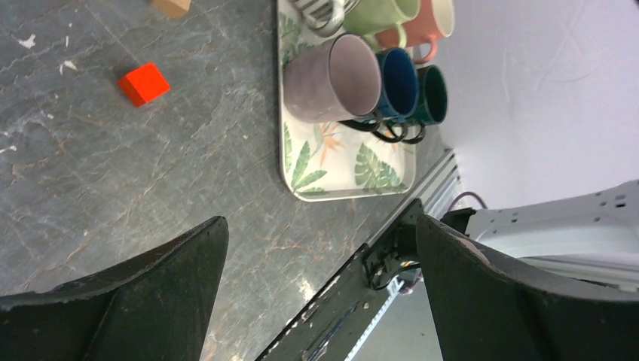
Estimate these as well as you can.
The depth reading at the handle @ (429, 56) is 47.7 cm.
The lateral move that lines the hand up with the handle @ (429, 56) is 15.8 cm right.
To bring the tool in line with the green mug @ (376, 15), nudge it right.
